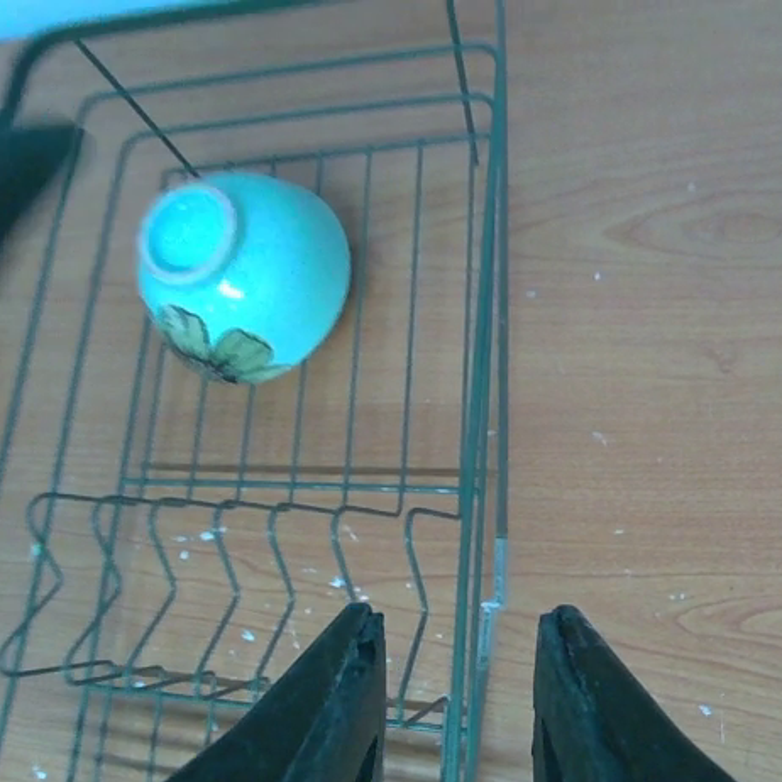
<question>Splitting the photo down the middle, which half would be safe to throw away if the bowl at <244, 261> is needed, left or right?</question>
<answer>Right.</answer>
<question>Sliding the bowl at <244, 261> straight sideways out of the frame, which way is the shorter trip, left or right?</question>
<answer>Left.</answer>
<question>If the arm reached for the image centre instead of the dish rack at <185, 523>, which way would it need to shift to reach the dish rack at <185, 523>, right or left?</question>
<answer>Left.</answer>
